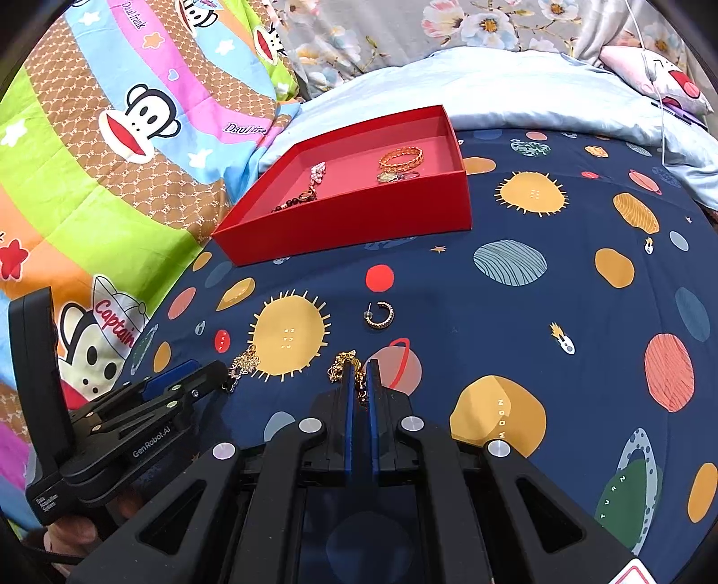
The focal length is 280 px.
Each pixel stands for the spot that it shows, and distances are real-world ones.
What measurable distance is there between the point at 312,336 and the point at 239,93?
0.749 meters

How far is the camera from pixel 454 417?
0.394ft

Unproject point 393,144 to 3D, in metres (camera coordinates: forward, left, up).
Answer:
(0.357, -0.047, 0.229)

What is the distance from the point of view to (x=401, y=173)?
0.288 m

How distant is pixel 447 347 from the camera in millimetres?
145

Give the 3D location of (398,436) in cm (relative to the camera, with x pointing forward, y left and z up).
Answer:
(7.7, -1.1, -4.0)

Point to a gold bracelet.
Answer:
(343, 364)

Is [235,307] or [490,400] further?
[235,307]

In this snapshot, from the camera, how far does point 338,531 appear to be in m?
0.100

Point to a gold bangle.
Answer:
(400,160)

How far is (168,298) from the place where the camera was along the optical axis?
31.5cm

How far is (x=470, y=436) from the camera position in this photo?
4.37 inches

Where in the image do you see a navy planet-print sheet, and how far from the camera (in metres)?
[561, 288], 0.136 metres

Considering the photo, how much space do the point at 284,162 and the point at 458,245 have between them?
30.5 centimetres

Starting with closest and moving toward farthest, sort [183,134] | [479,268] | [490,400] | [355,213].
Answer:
[490,400] < [479,268] < [355,213] < [183,134]

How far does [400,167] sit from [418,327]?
0.707 ft

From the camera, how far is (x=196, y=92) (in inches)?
17.91

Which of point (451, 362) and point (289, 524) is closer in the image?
point (289, 524)

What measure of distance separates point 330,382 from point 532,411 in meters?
0.112

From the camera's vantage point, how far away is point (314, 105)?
0.732 m
